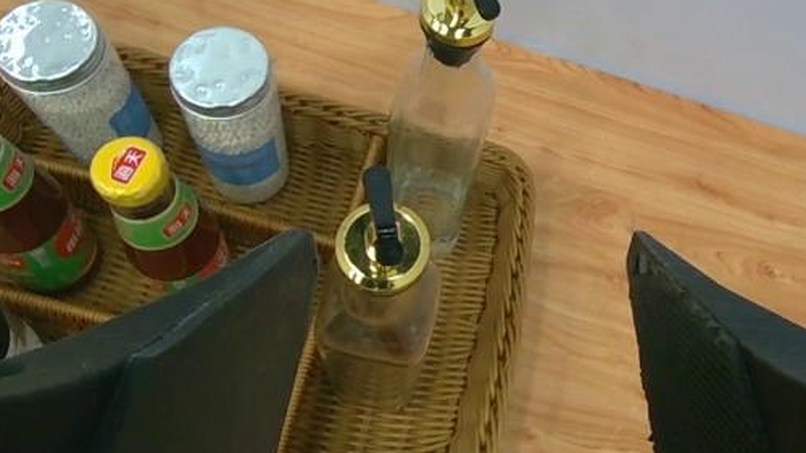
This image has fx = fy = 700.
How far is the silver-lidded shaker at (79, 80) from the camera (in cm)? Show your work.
Real size: about 5.8 cm
Edge pixels: (34, 112), (116, 55)
Size in the image = sqrt((116 - 34)^2 + (112 - 55)^2) = 100 px
Depth = focal length * real size / size in the image = 700 * 5.8 / 100 = 40.6 cm
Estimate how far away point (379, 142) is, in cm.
51.2
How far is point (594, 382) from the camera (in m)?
0.520
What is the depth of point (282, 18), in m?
0.619
